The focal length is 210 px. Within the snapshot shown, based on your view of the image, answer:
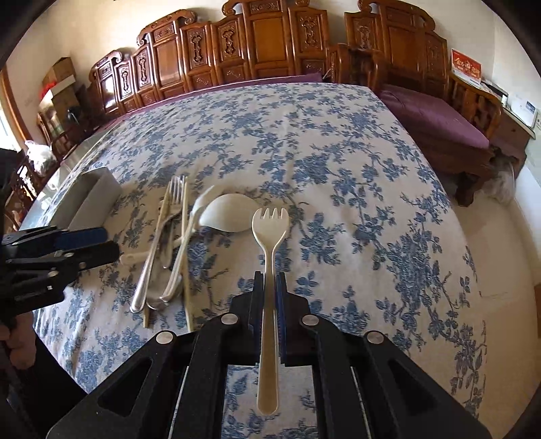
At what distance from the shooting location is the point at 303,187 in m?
0.24

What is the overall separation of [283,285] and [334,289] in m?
0.08

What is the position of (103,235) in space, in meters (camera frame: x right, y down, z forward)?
(-0.165, 0.007, 0.160)

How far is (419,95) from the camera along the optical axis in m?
0.71

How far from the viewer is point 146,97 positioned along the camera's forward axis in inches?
45.26

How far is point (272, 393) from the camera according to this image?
2.60 inches

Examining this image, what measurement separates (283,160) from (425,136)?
697mm

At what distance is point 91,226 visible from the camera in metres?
0.24

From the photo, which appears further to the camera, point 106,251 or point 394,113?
point 394,113

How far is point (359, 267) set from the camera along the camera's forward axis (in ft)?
0.57

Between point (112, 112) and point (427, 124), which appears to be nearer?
point (427, 124)

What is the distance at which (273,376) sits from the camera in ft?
0.24

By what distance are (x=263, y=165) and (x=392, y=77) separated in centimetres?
122.8

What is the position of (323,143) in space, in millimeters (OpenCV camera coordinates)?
(84, -132, 298)

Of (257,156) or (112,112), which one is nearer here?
(257,156)

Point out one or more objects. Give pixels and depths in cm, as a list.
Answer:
- white plastic fork (271, 236): 14.6 cm

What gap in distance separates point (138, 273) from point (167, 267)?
0.04 m

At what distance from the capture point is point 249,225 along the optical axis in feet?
0.70
